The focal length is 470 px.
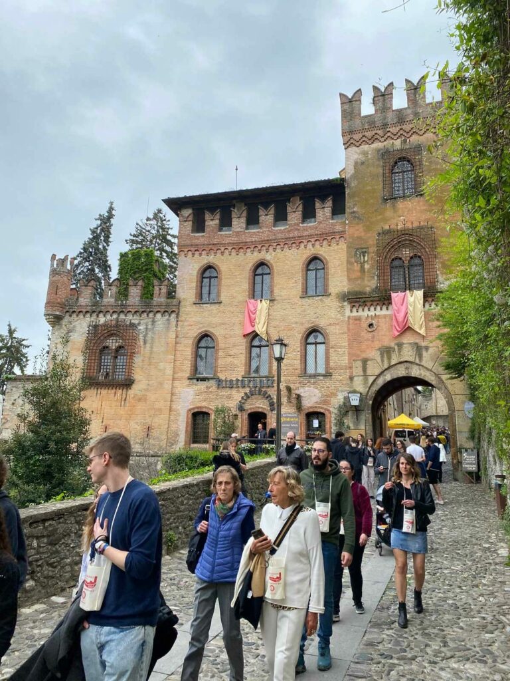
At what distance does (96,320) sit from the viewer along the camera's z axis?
25.7 metres

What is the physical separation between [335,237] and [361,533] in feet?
65.4

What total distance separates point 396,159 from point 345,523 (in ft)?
73.5

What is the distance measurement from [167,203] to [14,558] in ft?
83.5

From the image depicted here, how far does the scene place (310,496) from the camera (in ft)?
15.1

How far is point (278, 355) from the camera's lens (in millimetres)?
12969

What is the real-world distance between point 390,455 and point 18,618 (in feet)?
24.1

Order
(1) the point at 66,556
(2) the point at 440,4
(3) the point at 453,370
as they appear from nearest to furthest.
(2) the point at 440,4
(1) the point at 66,556
(3) the point at 453,370

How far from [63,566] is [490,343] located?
7.25 m

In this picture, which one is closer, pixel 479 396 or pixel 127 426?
pixel 479 396

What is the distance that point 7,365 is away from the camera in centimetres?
4681

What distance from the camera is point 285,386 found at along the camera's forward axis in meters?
22.5

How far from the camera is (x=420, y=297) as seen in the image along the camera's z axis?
2094cm

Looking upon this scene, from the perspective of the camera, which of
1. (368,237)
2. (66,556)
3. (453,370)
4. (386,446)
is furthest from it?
(368,237)

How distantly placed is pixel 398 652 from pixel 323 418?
57.8 feet

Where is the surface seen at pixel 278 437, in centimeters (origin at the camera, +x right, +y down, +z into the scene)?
(67, 275, 1320)

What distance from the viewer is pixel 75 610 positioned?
2.41 metres

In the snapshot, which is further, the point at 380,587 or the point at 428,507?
the point at 380,587

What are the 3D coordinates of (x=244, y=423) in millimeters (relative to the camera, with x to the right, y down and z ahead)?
(-501, 4027, 22734)

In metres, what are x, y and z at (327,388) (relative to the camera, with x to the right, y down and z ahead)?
(3.42, 2.23, 21.97)

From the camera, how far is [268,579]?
3256 mm

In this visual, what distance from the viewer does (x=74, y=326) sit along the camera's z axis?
25781 millimetres

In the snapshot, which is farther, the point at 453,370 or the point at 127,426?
the point at 127,426
